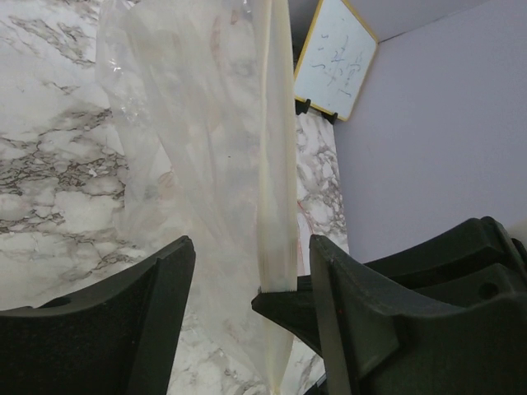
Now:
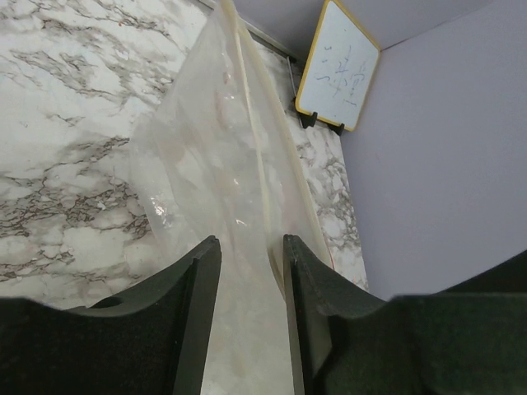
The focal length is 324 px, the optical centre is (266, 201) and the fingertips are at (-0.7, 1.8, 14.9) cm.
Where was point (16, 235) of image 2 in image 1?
[10, 193]
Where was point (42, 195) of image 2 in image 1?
[36, 158]
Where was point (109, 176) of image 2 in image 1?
[101, 145]
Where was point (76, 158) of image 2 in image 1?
[70, 125]
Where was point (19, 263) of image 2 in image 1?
[12, 220]
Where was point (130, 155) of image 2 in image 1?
[122, 126]
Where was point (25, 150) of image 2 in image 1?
[21, 114]
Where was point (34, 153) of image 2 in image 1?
[29, 117]
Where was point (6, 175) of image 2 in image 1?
[3, 136]
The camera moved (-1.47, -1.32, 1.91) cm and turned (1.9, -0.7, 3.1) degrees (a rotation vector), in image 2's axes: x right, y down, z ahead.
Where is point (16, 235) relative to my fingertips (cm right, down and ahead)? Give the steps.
Same point in image 1: (10, 193)
Lens distortion: small
With the camera's turn undone = (10, 193) rotated by (-1.9, 0.7, -3.1) degrees = (16, 217)
Parallax in y = 217 − 235 = -18 px
Pixels from centre = 217 − 201 = 16 px
Depth = (focal length × move down − pixels from centre × move ahead) ÷ parallax = (324 × (-1.32) − 16 × 1.91) ÷ (-18) = (-427.68 − 30.56) ÷ (-18) = -458.24 ÷ (-18) = 25.5 cm
Right of the camera ≈ -20.0 cm
Down from the camera ≈ 2.7 cm
Offset = (right, down, depth) − fingertips = (-20.0, 2.7, 25.5) − (-0.7, 1.8, 14.9) = (-19.3, 0.9, 10.6) cm
Between the fingers? no
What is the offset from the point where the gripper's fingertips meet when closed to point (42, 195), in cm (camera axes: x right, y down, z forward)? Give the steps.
Same point in image 1: (36, 158)
Lens distortion: small
With the camera's turn undone = (36, 158) rotated by (-1.9, 0.7, -3.1) degrees = (41, 181)
Parallax in y = 181 − 195 = -14 px
Pixels from centre = 181 − 201 = -20 px
Depth = (focal length × move down − pixels from centre × move ahead) ÷ parallax = (324 × (-1.32) − (-20) × 1.91) ÷ (-14) = (-427.68 − (-38.2)) ÷ (-14) = -389.48 ÷ (-14) = 27.8 cm
Right of the camera ≈ -19.5 cm
Down from the camera ≈ -0.6 cm
Offset = (right, down, depth) − fingertips = (-19.5, -0.6, 27.8) − (-0.7, 1.8, 14.9) = (-18.8, -2.4, 12.9) cm
Between the fingers? no
